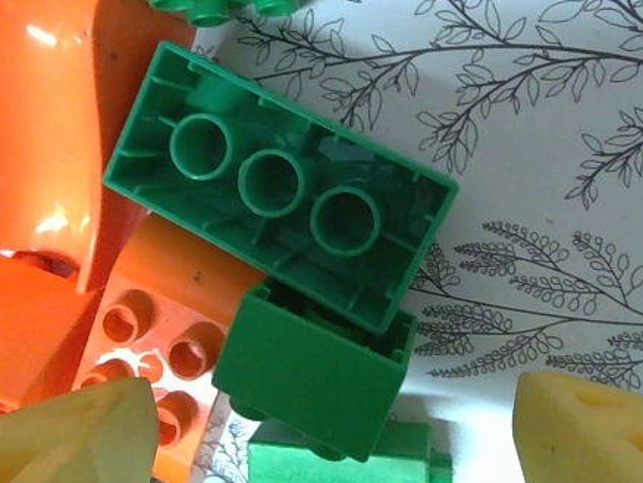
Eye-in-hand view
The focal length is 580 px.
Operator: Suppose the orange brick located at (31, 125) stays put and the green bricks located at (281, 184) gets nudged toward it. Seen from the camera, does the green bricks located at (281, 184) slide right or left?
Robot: left
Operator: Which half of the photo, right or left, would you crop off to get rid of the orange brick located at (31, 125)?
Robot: left
